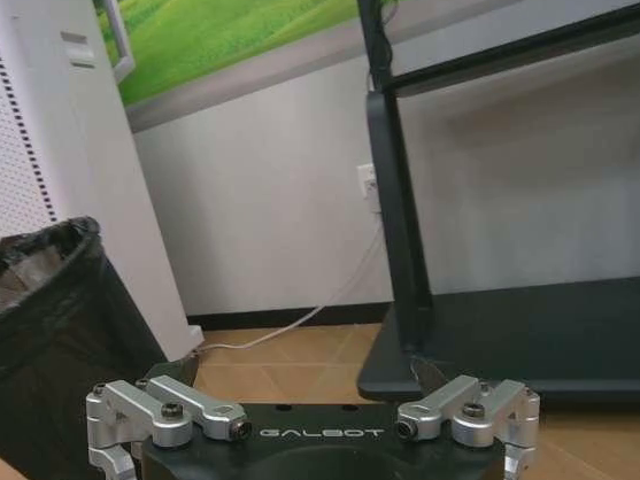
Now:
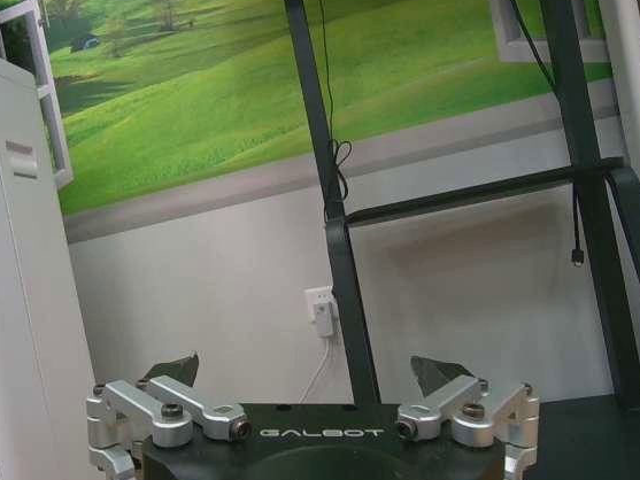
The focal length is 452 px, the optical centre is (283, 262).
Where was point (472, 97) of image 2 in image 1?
out of view
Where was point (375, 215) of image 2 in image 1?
[413, 80]
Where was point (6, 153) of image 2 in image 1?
[62, 44]
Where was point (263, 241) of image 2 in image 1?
[316, 118]
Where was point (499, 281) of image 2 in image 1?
[569, 150]
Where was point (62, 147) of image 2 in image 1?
[122, 34]
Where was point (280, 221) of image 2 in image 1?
[332, 95]
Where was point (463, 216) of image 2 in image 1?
[533, 76]
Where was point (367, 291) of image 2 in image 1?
[421, 165]
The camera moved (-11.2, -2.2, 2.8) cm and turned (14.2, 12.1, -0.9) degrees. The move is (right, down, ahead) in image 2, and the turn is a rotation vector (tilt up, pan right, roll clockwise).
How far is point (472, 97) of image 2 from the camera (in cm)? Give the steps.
Same point in image 1: out of view, so can't triangulate
Depth by eye ~ 103.9 cm
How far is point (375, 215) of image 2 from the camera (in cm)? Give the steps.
Same point in image 1: (413, 80)
Lens distortion: small
With the camera's turn undone = (413, 80) rotated by (-14.2, -12.1, 0.9) degrees = (311, 206)
Parallax in x = 311 - 375 = -64 px
Pixels from centre = 311 - 283 = 28 px
Depth = (focal length * move right - pixels from centre * move ahead) / parallax = (452 * (-11.2) - 28 * 2.8) / (-64) = (-5062.4 - 78.4) / (-64) = -5140.8 / (-64) = 80.3 cm
